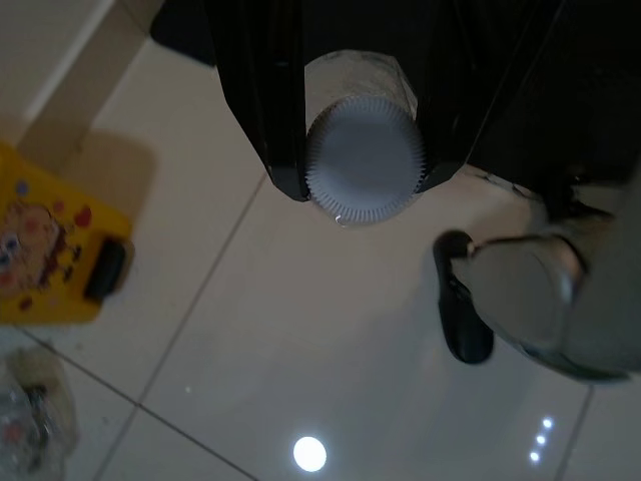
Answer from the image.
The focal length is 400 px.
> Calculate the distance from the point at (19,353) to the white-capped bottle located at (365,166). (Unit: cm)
73.7
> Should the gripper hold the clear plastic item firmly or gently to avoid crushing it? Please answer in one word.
Gently
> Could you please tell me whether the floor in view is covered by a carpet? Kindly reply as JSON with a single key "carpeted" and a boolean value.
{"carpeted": false}
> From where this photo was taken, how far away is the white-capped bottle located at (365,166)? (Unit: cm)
8.7
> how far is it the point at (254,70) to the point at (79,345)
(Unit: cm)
71.9
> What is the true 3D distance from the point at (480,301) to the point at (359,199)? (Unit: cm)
30.0
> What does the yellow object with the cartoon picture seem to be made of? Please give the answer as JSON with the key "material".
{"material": "plastic"}
